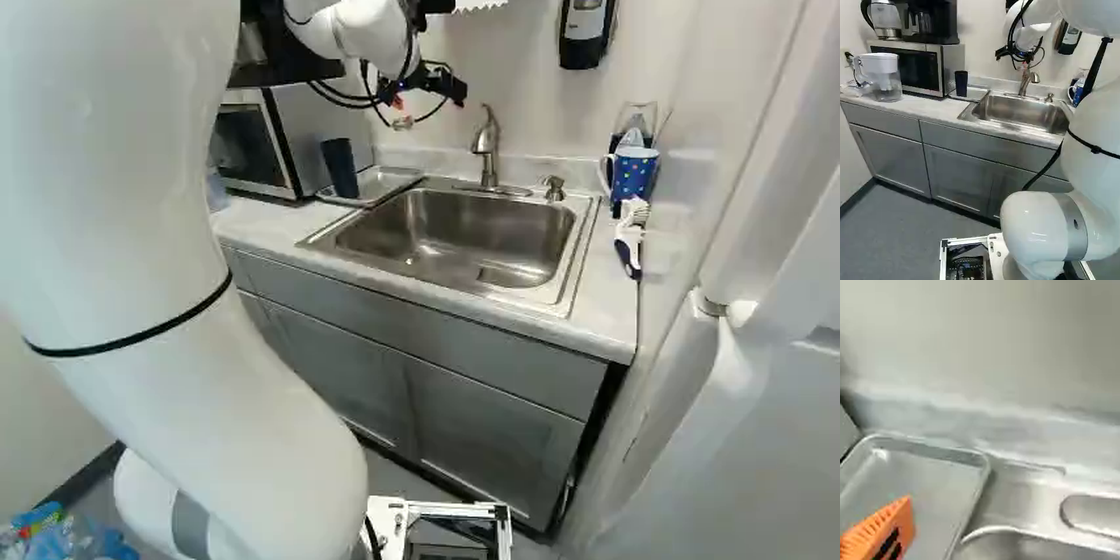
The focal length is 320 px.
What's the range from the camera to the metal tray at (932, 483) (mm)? 511
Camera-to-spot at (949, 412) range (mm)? 511
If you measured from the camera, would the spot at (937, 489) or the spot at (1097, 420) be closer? spot at (1097, 420)
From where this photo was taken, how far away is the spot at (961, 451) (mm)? 511
